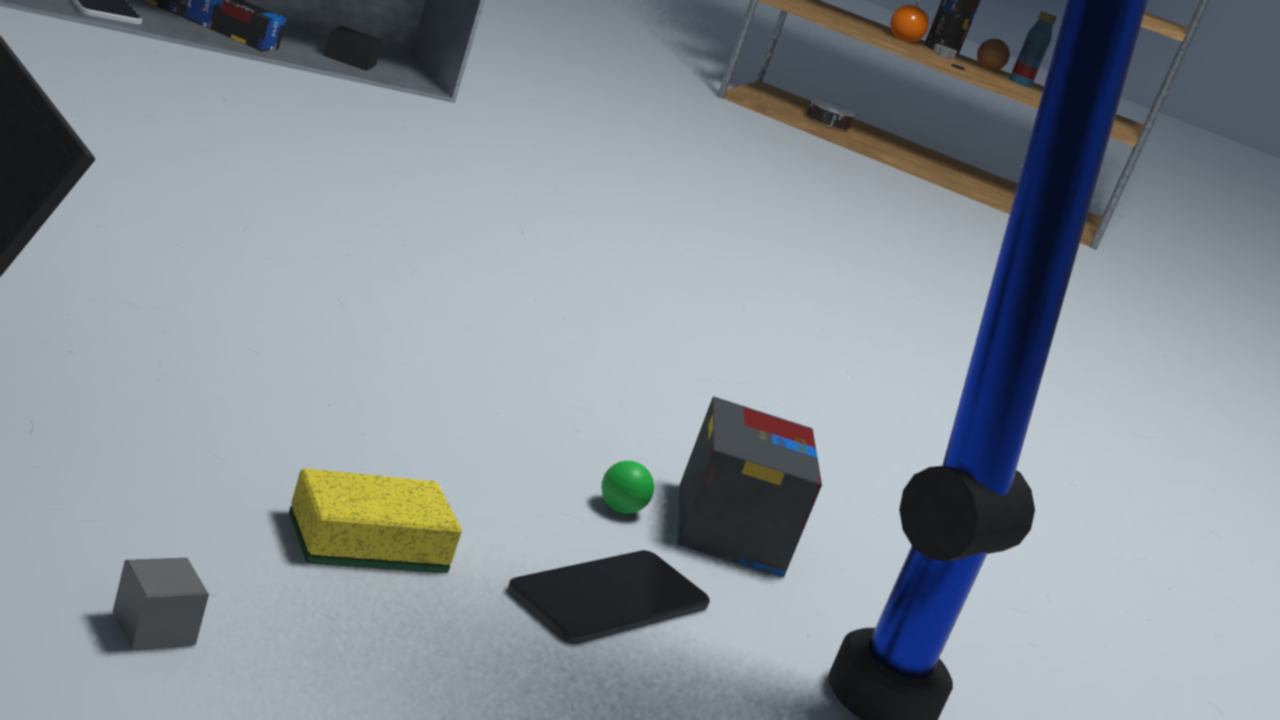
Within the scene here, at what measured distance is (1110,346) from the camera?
2114mm

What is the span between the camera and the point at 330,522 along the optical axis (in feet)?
3.17

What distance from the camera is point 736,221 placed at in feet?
6.81

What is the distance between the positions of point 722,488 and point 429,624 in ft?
0.90

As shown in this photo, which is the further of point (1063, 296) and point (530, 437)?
point (530, 437)

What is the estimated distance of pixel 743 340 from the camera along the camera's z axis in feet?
5.38

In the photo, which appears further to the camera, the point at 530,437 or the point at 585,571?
the point at 530,437

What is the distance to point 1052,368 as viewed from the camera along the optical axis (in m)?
1.92

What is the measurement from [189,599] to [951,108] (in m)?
3.06

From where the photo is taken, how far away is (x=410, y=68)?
224.3 cm

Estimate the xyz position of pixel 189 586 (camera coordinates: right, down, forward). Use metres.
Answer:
(-0.243, 0.122, 0.848)

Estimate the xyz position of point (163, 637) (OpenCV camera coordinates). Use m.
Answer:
(-0.256, 0.149, 0.846)

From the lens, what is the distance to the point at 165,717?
0.80m

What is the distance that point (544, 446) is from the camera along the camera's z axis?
48.95 inches

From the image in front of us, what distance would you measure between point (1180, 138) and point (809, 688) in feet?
13.01

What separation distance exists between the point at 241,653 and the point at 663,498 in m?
0.43

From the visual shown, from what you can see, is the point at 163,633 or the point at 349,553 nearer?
the point at 163,633
